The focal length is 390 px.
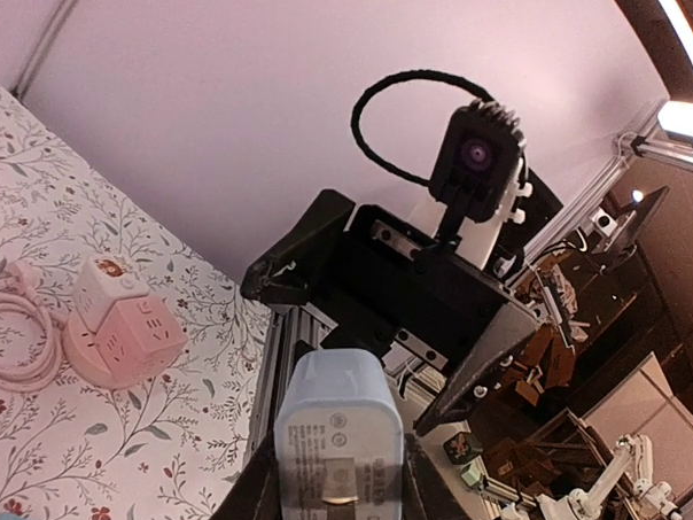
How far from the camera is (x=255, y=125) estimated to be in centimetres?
62.7

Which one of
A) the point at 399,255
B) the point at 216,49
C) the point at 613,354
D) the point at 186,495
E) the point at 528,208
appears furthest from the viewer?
the point at 613,354

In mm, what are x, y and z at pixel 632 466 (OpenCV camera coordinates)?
(703, 510, 691)

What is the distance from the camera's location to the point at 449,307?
0.667 ft

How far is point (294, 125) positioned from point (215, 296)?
312 mm

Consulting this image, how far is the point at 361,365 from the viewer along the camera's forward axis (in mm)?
97

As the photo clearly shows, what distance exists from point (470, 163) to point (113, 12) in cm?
71.6

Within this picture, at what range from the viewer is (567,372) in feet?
13.432

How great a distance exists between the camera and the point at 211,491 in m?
0.326

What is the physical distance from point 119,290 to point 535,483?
3.186m

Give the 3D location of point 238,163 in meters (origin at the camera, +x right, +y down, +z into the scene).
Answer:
(-0.189, -0.168, 0.651)

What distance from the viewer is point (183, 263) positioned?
59.2 cm

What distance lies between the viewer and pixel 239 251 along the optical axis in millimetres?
714

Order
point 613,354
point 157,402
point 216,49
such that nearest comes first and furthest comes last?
1. point 157,402
2. point 216,49
3. point 613,354

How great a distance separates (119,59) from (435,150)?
59.9cm

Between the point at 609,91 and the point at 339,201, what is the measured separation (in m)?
0.754

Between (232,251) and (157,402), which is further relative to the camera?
(232,251)

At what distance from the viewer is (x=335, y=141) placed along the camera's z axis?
0.647m

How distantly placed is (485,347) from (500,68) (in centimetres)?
63.2

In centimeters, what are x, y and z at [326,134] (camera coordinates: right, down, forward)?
(-3.4, -21.3, 64.2)

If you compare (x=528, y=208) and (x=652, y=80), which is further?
(x=652, y=80)

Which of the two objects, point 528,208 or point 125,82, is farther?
point 125,82

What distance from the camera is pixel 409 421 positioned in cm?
74.3
